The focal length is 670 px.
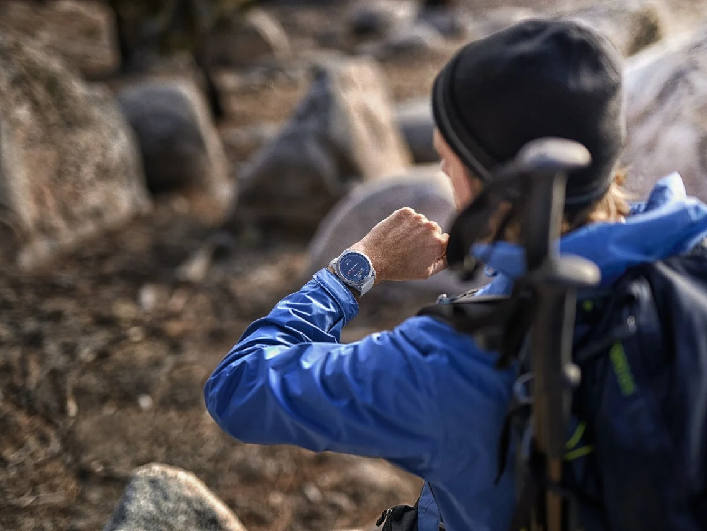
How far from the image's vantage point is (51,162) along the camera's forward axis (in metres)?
4.96

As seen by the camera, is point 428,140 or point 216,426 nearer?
point 216,426

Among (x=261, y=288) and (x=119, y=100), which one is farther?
(x=119, y=100)

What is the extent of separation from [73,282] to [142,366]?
119 cm

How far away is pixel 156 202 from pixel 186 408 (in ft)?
11.2

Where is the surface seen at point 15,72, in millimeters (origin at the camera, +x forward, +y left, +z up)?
(4730, 2351, 1340)

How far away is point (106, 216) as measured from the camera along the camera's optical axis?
18.1ft

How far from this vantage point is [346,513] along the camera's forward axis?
2.78m

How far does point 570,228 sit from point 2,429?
109 inches

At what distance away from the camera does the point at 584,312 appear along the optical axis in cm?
112

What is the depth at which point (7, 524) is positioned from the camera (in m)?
2.57

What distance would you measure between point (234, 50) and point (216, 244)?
30.7 feet

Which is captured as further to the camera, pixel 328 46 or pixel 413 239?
pixel 328 46

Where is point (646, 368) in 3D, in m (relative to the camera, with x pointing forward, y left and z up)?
(1.05, -0.46, -0.16)

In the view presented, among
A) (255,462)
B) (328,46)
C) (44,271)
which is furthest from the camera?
(328,46)

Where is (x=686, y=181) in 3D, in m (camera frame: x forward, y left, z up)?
(2.67, -1.33, 0.33)

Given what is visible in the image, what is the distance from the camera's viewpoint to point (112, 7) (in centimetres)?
1036

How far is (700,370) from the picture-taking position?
3.34 feet

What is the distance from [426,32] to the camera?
14.6 meters

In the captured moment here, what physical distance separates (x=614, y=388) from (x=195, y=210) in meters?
5.65

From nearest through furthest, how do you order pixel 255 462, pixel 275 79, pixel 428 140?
pixel 255 462 → pixel 428 140 → pixel 275 79

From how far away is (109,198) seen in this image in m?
5.56

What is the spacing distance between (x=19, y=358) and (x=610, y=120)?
3.25 metres
